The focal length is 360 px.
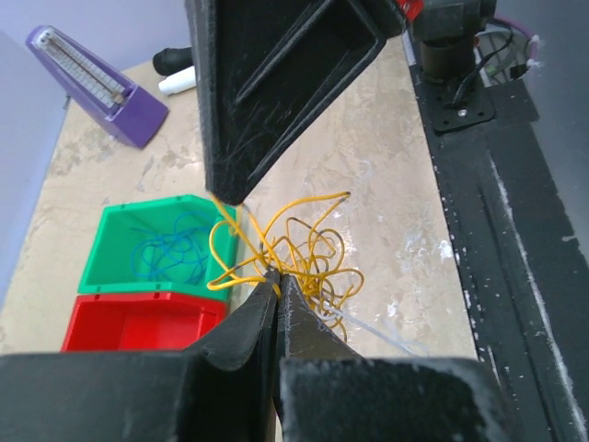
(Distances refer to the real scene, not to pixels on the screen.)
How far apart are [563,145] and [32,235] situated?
81.8cm

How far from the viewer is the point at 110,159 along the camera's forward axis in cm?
65.4

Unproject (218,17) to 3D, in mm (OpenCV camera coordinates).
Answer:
(-25, -64, 110)

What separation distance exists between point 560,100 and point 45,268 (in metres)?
0.777

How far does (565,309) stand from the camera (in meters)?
0.323

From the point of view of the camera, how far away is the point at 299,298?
11.3cm

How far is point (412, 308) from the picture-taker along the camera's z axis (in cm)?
37.5

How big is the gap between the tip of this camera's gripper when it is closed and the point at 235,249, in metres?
0.324

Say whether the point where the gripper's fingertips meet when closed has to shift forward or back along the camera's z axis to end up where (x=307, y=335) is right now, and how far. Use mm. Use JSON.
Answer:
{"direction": "back", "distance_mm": 63}

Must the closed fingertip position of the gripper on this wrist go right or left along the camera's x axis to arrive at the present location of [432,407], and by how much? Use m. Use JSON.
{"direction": "right", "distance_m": 0.020}

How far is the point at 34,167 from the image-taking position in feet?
2.367

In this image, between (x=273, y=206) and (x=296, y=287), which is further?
(x=273, y=206)

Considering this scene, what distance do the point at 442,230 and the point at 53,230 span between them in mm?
635

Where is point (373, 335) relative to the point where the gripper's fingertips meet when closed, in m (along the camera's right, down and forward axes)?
(0.085, 0.093, 0.229)

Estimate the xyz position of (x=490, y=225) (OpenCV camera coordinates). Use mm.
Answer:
(202, 1, 377)

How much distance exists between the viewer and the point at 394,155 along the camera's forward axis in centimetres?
45.9

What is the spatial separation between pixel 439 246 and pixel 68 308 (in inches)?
21.04

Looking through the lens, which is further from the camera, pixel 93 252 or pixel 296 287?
pixel 93 252

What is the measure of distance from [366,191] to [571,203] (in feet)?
0.696

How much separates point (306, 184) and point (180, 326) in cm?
24.6

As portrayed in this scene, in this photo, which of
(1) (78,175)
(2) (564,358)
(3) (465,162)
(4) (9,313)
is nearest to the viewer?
(2) (564,358)

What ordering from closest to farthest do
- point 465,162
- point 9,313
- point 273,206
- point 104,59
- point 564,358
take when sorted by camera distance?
point 564,358 < point 465,162 < point 273,206 < point 9,313 < point 104,59

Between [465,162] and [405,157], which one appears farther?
[405,157]

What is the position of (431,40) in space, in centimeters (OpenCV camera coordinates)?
(14.7, -20.6, 39.9)

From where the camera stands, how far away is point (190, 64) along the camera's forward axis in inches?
25.96

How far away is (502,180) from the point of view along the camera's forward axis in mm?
391

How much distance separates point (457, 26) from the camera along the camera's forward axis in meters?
0.371
